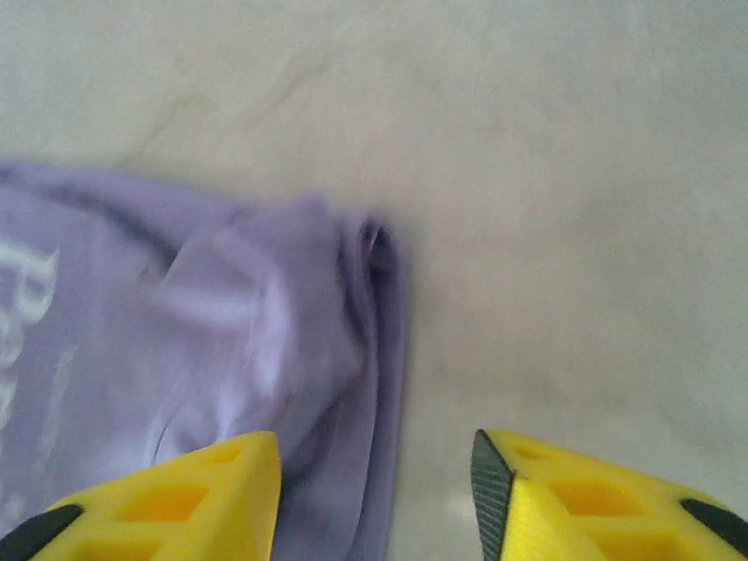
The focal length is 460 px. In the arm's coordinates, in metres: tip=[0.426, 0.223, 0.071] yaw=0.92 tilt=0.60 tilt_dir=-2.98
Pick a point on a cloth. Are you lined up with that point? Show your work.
Cloth: pixel (178, 320)
Where the gripper would land, going straight down: (451, 387)
Offset right in the image ≈ -0.110 m
Offset up in the image ≈ 0.016 m
Image right, in the arm's axes = (cos(yaw), sin(yaw)) = (cos(0.92), sin(0.92)) = (0.606, 0.796)
Image up, in the arm's axes = (-sin(yaw), cos(yaw)) = (-0.796, 0.606)
Move = offset right × image right + offset up × image up = -0.110 × (0.606, 0.796) + 0.016 × (-0.796, 0.606) = (-0.079, -0.078) m
New position = tip + move = (0.426, 0.223) + (-0.079, -0.078) = (0.347, 0.145) m
Length of the move = √((-0.079)² + (-0.078)²) = 0.111 m
Lined up (within 0.02 m)? 0.111 ≥ 0.02, so no
